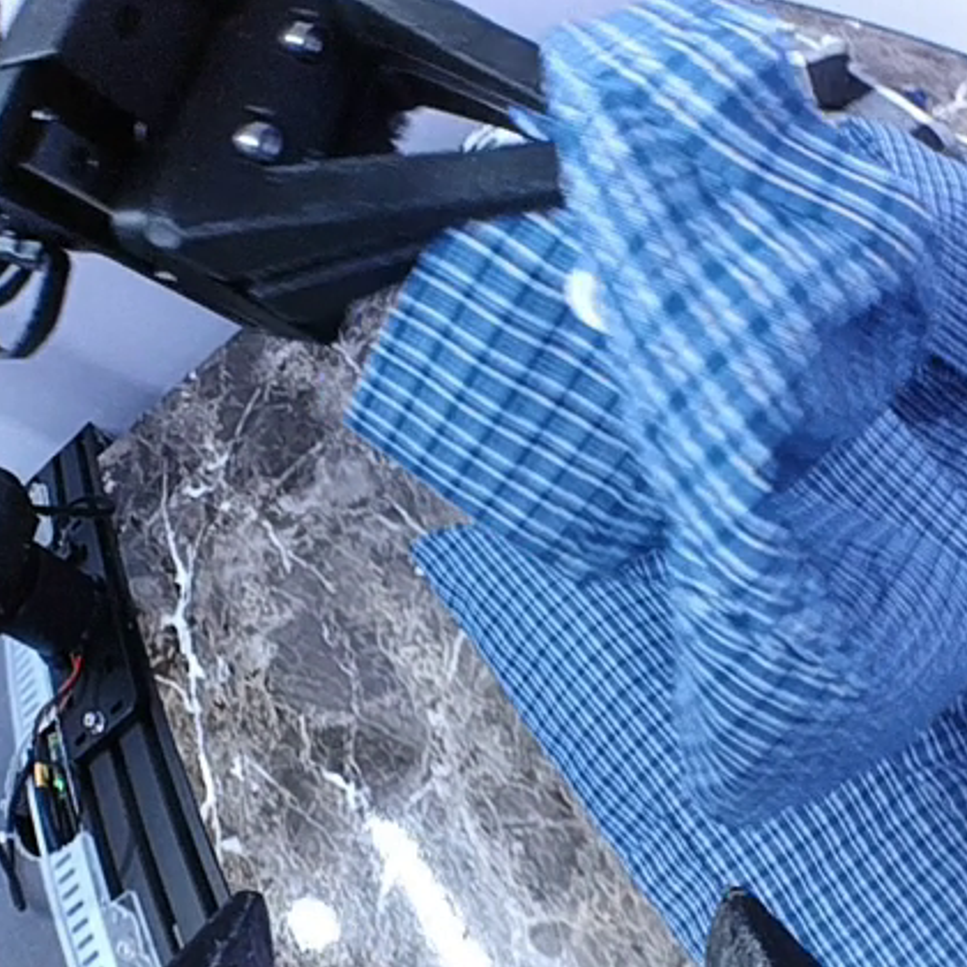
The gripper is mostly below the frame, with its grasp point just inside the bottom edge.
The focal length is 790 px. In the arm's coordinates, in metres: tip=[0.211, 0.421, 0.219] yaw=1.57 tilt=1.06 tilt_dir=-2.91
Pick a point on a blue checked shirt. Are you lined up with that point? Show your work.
Blue checked shirt: at (965, 760)
Going straight down, the gripper lands at: (701, 953)
Error right in the image ≈ 0.103 m
Error up in the image ≈ 0.050 m
Image right, in the arm's axes = (cos(yaw), sin(yaw)) = (cos(1.57), sin(1.57)) = (0.001, 1.000)
Image up, in the arm's axes = (-sin(yaw), cos(yaw)) = (-1.000, 0.001)
Move = error right × image right + error up × image up = 0.103 × (0.001, 1.000) + 0.050 × (-1.000, 0.001) = (-0.050, 0.103) m
New position = tip + move = (0.211, 0.421) + (-0.050, 0.103) = (0.161, 0.524) m
Distance to move = √((-0.050)² + 0.103²) = 0.114 m
Lined up (within 0.02 m)? 0.114 ≥ 0.02, so no
